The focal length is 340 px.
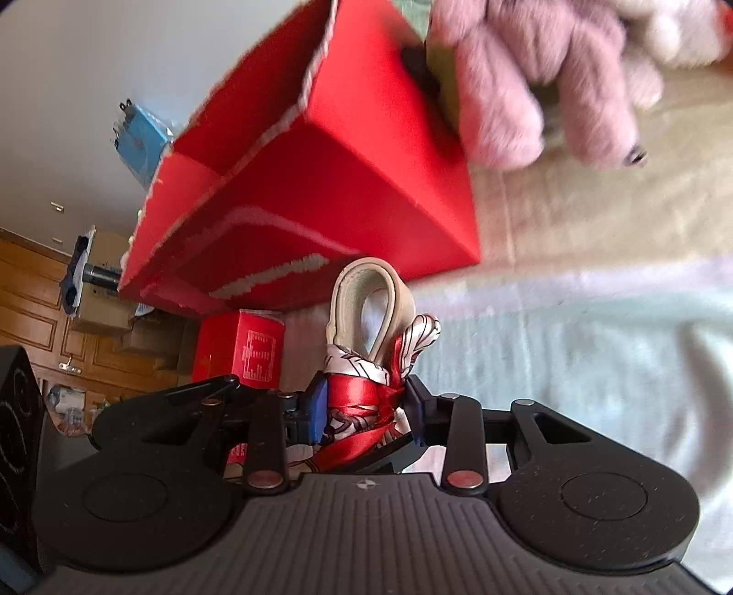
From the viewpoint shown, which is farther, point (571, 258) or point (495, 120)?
point (571, 258)

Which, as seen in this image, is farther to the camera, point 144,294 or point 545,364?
point 144,294

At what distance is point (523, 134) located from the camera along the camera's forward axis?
0.122m

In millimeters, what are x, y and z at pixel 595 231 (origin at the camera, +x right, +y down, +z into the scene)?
(115, -33, 143)

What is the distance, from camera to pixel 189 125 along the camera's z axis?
0.299 meters

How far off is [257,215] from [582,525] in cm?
15.4

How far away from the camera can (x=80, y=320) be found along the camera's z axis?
91.5cm

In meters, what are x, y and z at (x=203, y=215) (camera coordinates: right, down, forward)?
(-0.076, -0.037, 0.143)

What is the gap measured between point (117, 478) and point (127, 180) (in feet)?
4.449

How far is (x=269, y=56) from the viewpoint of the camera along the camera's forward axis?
23.0 cm

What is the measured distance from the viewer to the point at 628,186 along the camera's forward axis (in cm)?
13.4

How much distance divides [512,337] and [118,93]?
105.1 centimetres

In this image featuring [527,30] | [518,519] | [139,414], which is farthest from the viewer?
[139,414]

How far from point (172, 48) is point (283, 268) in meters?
0.763

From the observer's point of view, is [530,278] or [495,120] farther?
[530,278]

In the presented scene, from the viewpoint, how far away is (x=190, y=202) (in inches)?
13.63

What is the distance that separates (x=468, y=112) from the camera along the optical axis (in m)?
0.135

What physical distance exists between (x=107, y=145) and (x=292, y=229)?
1.147 m

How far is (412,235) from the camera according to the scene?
6.28 inches

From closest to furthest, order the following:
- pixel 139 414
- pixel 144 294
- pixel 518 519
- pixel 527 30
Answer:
pixel 518 519 → pixel 527 30 → pixel 139 414 → pixel 144 294

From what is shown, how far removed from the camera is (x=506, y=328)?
0.536 ft

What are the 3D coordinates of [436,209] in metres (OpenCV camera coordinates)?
(0.031, -0.039, 0.149)

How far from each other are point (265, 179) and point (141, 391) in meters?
2.660
